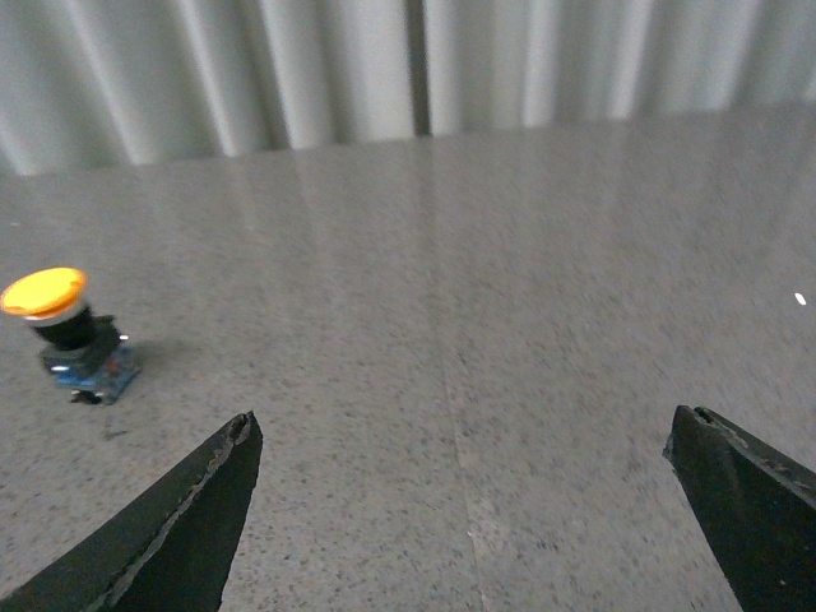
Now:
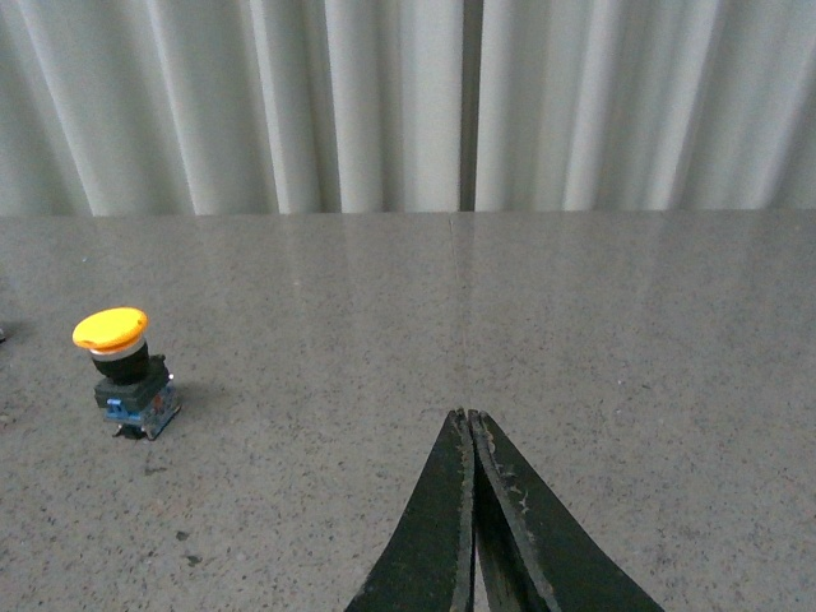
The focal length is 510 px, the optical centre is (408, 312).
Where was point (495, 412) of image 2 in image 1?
[463, 339]
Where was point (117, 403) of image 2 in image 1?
[65, 370]
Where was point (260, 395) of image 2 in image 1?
[220, 347]
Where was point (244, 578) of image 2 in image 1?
hidden
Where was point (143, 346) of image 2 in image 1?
[84, 308]
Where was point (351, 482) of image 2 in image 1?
[320, 424]
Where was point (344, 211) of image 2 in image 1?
[294, 147]
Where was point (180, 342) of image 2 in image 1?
[129, 301]
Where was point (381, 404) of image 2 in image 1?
[346, 343]
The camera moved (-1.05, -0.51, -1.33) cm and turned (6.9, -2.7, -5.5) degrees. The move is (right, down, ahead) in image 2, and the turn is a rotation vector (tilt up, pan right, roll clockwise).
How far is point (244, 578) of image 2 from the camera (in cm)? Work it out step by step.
In image 1: hidden, so can't triangulate
Depth by eye ≈ 23.8 cm
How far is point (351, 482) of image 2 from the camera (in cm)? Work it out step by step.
In image 1: (320, 424)
Lens distortion: small
With the camera's turn undone = (320, 424) rotated by (-6.9, 2.7, 5.5) degrees = (328, 481)
Shift in x = 328 − 351 = -23 px
Pixels from centre = 328 − 408 = -80 px
Depth = (focal length × move right − pixels from centre × move ahead) / shift = (510 × (-1.05) − (-80) × (-1.33)) / (-23) = (-535.5 − 106.4) / (-23) = -641.9 / (-23) = 27.9 cm
